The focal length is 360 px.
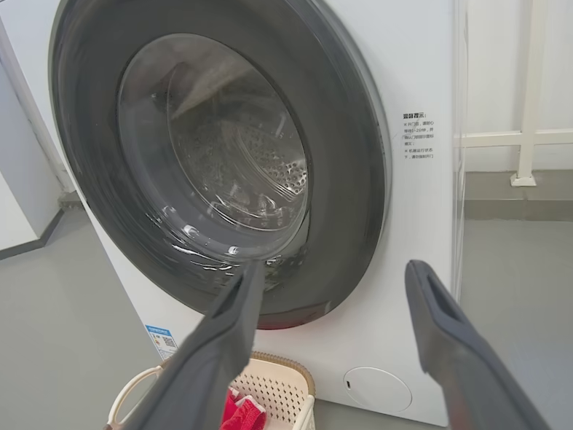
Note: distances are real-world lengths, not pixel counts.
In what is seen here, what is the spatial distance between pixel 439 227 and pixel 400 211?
43mm

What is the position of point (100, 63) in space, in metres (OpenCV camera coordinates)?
(-0.219, -0.179, 0.435)

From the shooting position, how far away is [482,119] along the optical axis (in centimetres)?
96.3

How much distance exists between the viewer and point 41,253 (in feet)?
4.817

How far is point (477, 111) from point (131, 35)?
2.978 ft

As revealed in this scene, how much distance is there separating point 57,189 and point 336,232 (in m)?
1.858

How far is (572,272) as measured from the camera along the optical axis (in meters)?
0.741

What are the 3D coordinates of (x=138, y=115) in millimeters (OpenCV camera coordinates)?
(-197, -133, 493)

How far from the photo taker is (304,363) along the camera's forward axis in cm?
55.0

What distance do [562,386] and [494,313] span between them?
0.582ft

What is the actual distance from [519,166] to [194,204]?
2.968ft

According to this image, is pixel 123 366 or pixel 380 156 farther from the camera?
pixel 123 366

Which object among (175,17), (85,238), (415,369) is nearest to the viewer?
(175,17)

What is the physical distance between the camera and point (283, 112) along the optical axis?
40.7 cm

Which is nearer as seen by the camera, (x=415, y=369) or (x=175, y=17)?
(x=175, y=17)

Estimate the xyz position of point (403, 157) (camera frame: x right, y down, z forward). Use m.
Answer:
(0.115, -0.057, 0.343)

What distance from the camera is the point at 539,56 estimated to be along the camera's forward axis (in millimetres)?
810

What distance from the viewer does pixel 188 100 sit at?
45.9 centimetres

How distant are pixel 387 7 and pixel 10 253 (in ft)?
5.724

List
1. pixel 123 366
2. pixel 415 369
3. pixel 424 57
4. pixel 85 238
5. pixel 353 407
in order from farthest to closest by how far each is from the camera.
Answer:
pixel 85 238 > pixel 123 366 > pixel 353 407 > pixel 415 369 > pixel 424 57

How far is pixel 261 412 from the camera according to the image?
548 mm

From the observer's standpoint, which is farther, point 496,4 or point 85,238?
point 85,238

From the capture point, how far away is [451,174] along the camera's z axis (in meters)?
0.332
